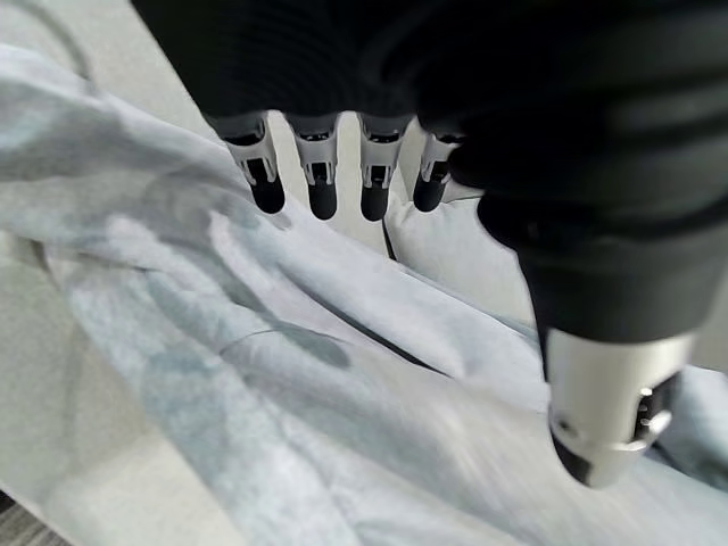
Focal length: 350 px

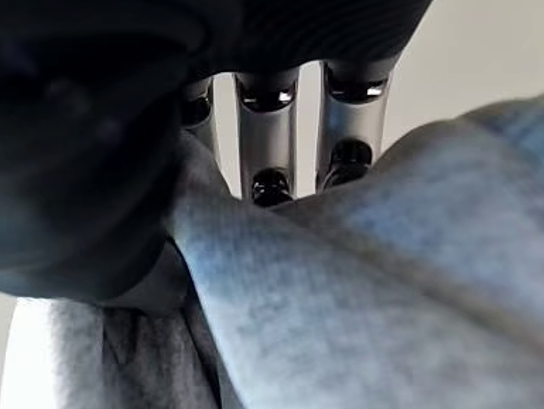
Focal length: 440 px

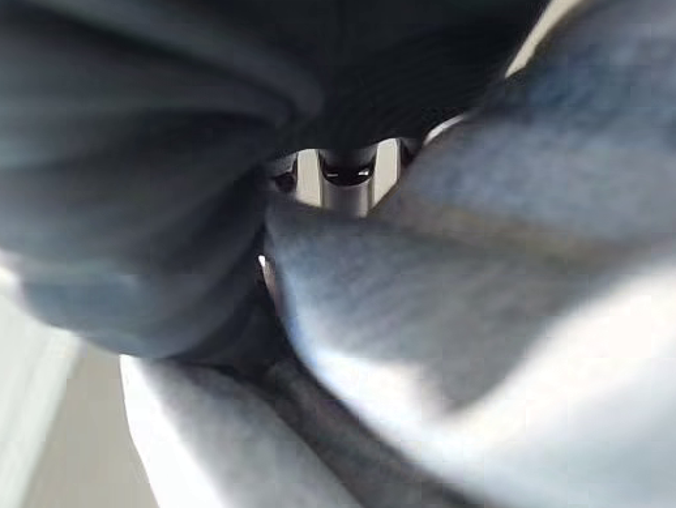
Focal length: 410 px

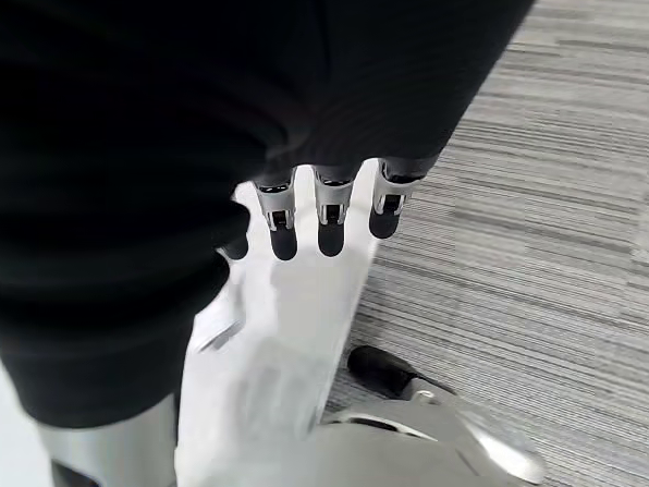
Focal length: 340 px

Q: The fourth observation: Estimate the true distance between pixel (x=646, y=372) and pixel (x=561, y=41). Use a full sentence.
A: Pixel (x=646, y=372) and pixel (x=561, y=41) are 598 millimetres apart.
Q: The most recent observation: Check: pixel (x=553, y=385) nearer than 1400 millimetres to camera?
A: Yes
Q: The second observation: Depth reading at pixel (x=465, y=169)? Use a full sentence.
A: From the look of it, pixel (x=465, y=169) is 77 millimetres from the camera.
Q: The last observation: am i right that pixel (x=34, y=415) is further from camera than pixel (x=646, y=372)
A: No
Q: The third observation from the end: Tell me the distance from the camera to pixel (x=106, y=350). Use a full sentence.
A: Relative to the camera, pixel (x=106, y=350) sits at a depth of 82 millimetres.
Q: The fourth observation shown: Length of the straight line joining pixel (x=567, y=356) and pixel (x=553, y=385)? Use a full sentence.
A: The segment joining pixel (x=567, y=356) and pixel (x=553, y=385) has a length of 49 millimetres.
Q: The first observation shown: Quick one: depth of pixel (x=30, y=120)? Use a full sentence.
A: Pixel (x=30, y=120) has a depth from the camera of 138 millimetres.
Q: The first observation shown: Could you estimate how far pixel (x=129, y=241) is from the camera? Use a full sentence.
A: From the look of it, pixel (x=129, y=241) is 202 millimetres from the camera.
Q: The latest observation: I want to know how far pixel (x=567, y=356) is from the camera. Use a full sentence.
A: The distance from the camera to pixel (x=567, y=356) is 556 millimetres.
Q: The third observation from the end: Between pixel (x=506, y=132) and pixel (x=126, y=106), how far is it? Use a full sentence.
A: The actual distance between pixel (x=126, y=106) and pixel (x=506, y=132) is close to 61 millimetres.
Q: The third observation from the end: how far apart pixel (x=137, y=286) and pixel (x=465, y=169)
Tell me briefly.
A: Straight-line distance, pixel (x=137, y=286) to pixel (x=465, y=169): 61 millimetres.
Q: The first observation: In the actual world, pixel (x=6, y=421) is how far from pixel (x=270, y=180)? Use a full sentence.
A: Taking depth into account, pixel (x=6, y=421) and pixel (x=270, y=180) are 160 millimetres apart.
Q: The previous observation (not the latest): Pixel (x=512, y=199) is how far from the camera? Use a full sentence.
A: The range from the camera to pixel (x=512, y=199) is 75 millimetres.
